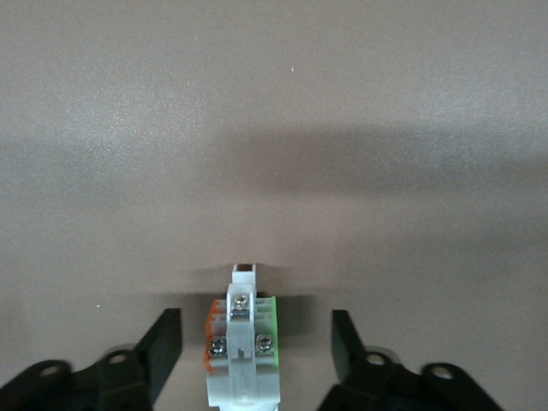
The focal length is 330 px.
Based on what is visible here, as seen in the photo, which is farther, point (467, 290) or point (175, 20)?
point (467, 290)

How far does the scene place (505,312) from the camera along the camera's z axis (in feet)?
0.559

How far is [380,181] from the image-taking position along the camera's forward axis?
0.156 m

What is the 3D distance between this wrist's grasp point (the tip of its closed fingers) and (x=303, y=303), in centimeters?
2.8

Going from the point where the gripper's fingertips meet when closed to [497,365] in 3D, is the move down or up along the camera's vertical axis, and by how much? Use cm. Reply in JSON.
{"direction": "down", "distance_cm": 2.1}

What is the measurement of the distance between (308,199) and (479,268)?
0.307 ft

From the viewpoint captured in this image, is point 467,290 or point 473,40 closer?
point 473,40

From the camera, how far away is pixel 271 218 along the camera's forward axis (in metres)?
0.159

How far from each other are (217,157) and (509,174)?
13.9 centimetres

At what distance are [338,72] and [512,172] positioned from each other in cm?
9.6

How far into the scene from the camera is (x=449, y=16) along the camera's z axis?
0.469 feet

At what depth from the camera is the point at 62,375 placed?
102 millimetres

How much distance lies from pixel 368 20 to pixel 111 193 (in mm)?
140

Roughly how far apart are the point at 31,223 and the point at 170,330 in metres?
0.086

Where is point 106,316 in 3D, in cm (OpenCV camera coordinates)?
(-8.6, 5.4, 16.7)

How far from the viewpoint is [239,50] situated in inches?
5.68

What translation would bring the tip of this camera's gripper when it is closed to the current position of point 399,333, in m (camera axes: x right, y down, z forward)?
(0.074, 0.002, 0.007)

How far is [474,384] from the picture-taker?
0.097 metres

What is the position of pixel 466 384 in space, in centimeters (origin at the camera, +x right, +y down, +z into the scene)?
(5.6, 5.2, 9.7)

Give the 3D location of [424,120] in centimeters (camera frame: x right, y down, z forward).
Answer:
(6.8, -4.1, 15.1)

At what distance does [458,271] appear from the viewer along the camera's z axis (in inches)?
6.52

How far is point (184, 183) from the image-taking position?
0.509 feet

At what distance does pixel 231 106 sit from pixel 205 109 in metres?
0.012

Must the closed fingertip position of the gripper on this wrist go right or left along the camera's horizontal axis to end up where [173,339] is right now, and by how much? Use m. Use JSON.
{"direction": "left", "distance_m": 0.035}

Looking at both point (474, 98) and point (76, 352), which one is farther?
point (76, 352)
